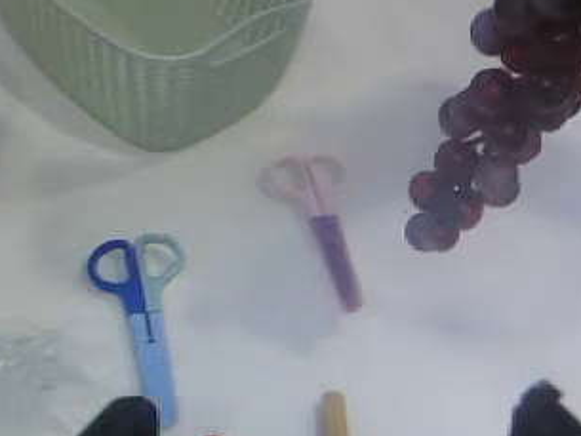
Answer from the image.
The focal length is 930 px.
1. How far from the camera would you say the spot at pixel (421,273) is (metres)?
0.565 m or so.
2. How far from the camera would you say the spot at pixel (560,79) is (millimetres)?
Estimated at 374 mm.
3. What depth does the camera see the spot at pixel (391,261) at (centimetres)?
The spot at pixel (391,261) sits about 56.8 cm away.
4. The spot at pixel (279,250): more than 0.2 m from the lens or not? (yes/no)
yes
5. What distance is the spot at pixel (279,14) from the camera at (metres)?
Approximately 0.556 m.
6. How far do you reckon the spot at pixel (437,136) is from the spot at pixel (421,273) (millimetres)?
My estimate is 122 mm.
